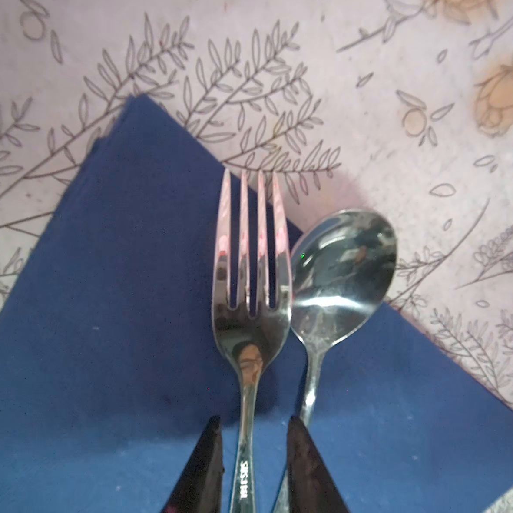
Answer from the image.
Scanning the image column by column from left to right, which do you reach first, the fork at (247, 335) or the spoon at (343, 266)?

the fork

A point one quarter of the way from the spoon at (343, 266) toward the fork at (247, 335) lies on which side of the spoon at (343, 266), left or right?

left

